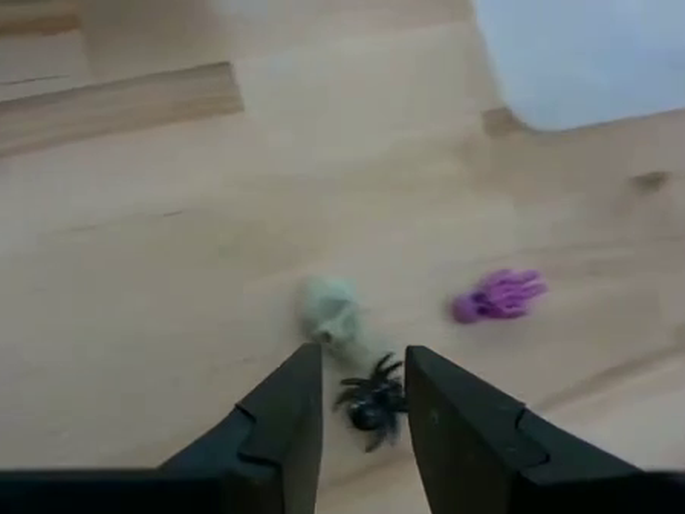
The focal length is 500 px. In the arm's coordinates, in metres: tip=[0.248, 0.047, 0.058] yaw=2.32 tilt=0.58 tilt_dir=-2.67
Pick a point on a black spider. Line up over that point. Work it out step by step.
Black spider: at (372, 406)
Going straight down, the gripper lands at: (314, 372)
Error right in the picture ≈ 0.020 m
Error up in the picture ≈ -0.011 m
Picture right, in the arm's axes = (cos(yaw), sin(yaw)) = (cos(2.32), sin(2.32)) = (-0.681, 0.732)
Picture up, in the arm's axes = (-sin(yaw), cos(yaw)) = (-0.732, -0.681)
Move = error right × picture right + error up × picture up = 0.020 × (-0.681, 0.732) + (-0.011) × (-0.732, -0.681) = (-0.006, 0.022) m
New position = tip + move = (0.248, 0.047) + (-0.006, 0.022) = (0.242, 0.069) m
Length of the move = √((-0.006)² + 0.022²) = 0.023 m
Lined up already (within 0.02 m)? 0.023 ≥ 0.02, so no
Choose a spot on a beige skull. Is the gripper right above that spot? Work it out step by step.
Beige skull: at (329, 312)
Going straight down, the gripper lands at: (314, 372)
Error right in the picture ≈ 0.006 m
Error up in the picture ≈ 0.022 m
Picture right, in the arm's axes = (cos(yaw), sin(yaw)) = (cos(2.32), sin(2.32)) = (-0.681, 0.732)
Picture up, in the arm's axes = (-sin(yaw), cos(yaw)) = (-0.732, -0.681)
Move = error right × picture right + error up × picture up = 0.006 × (-0.681, 0.732) + 0.022 × (-0.732, -0.681) = (-0.020, -0.011) m
New position = tip + move = (0.248, 0.047) + (-0.020, -0.011) = (0.228, 0.036) m
Length of the move = √((-0.020)² + (-0.011)²) = 0.023 m
Lined up (within 0.02 m)? 0.023 ≥ 0.02, so no
